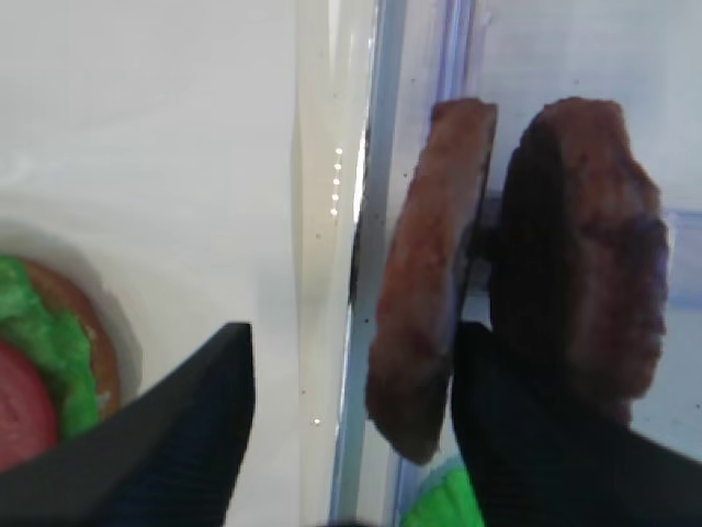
Query: Find the distance between the lighter meat patty at 422,331 and the camera.
Result: 10.1 cm.
Query: Could you work out the distance between the lighter meat patty at 422,331 and the spot at 290,295?
Result: 10.5 cm.
Query: Now find how far the spot at 259,318 is from the spot at 167,45.
Result: 10.3 cm.
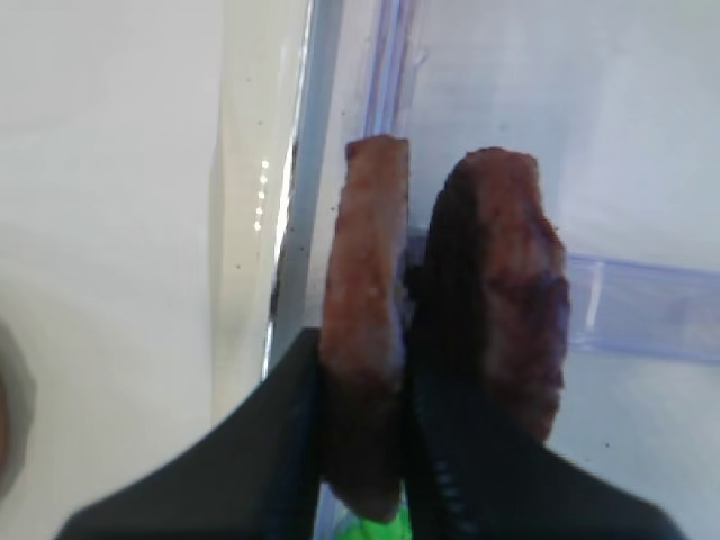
Query: Find the distance between the darker patty at 512,294 and the camera.
Result: 10.0 cm.
Query: Could you work out the distance between the rack at 641,305 and the lighter meat patty at 362,339?
Result: 14.6 cm.
Query: Now find how far the darker patty at 512,294 is from the spot at 683,122.
Result: 13.3 cm.
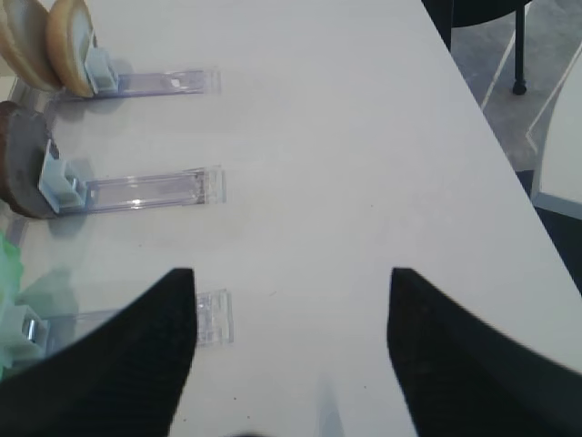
Query: Find the distance between the spot at 2,119 and the camera.
Result: 31.2 cm.
Query: Could you work out the distance between the spot at 136,235 and the chair leg at 518,55?
Result: 162.9 cm.
Query: Now find how far the spot at 368,68 is from the spot at 191,265.
Result: 30.9 cm.
